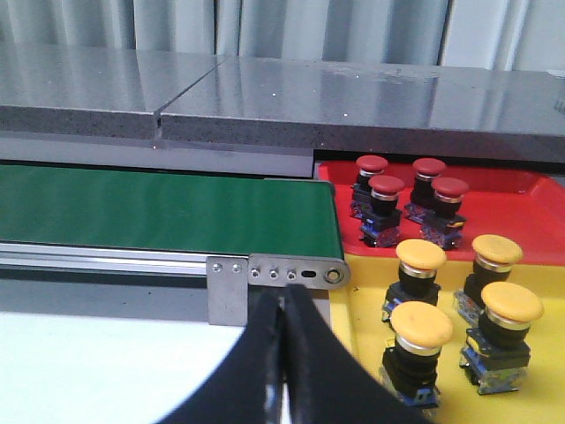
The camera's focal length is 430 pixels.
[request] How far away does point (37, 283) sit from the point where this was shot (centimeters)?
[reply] 41.4 centimetres from the camera.
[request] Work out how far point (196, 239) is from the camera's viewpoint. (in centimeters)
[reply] About 36.1 centimetres.
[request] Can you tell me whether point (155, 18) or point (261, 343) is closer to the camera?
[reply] It's point (261, 343).
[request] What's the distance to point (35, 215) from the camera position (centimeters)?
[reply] 38.8 centimetres or so.
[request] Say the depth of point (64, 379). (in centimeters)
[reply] Around 31.7 centimetres.
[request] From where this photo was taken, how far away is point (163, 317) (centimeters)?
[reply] Point (163, 317) sits about 37.9 centimetres away.
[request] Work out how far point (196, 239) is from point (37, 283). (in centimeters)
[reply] About 17.4 centimetres.
